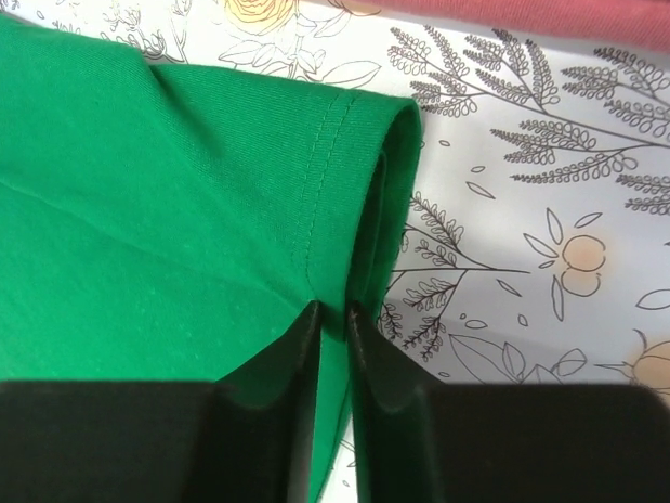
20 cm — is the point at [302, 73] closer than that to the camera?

Yes

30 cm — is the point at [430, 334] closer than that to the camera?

Yes

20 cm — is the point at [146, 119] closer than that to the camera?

Yes

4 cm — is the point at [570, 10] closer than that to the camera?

No

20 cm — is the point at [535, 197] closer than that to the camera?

Yes

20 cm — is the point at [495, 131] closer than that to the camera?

Yes

